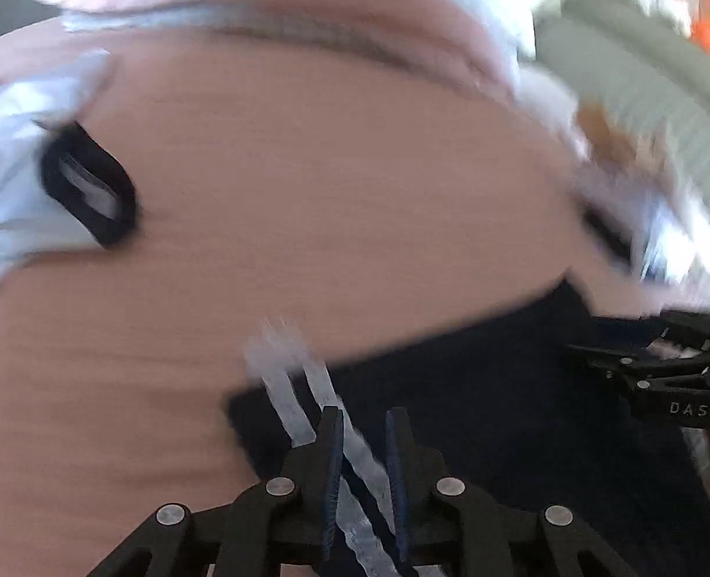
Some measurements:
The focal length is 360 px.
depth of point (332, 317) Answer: 16.5 centimetres.
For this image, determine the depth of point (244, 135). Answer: 24.5 centimetres.
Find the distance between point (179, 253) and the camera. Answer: 16.2 centimetres.
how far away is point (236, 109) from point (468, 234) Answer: 21.5 centimetres.
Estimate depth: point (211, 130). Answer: 23.9 centimetres.
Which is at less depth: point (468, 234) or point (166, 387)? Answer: Point (166, 387).
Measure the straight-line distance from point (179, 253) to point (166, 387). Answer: 7.0 centimetres.
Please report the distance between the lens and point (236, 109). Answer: 26.9 centimetres.
